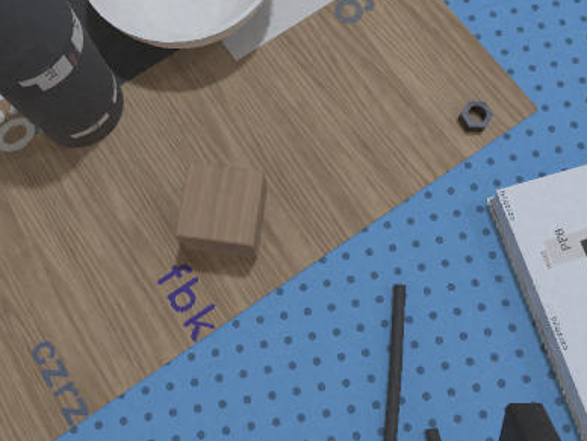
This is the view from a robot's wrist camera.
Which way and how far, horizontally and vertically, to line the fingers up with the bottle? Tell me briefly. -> Approximately 10.4cm to the left and 3.6cm up.
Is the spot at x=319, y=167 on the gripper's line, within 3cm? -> no
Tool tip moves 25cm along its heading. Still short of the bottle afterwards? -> no
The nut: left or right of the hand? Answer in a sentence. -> I'd say right.
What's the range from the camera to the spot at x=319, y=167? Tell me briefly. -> About 34.4cm.
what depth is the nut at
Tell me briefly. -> Roughly 34.4cm from the viewpoint.
